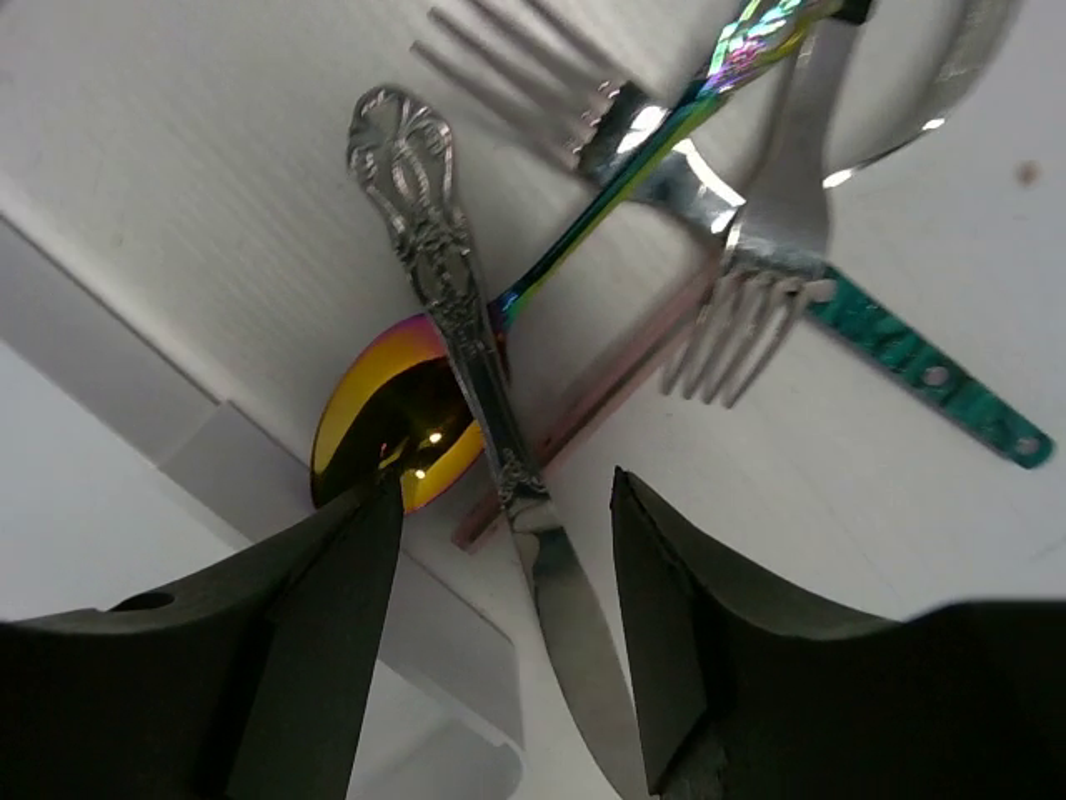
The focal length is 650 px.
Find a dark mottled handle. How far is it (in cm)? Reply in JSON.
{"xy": [853, 315], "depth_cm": 17.4}
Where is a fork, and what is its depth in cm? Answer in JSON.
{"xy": [775, 265], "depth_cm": 17.0}
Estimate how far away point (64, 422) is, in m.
0.18
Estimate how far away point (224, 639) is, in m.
0.06
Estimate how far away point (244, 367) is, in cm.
18.0
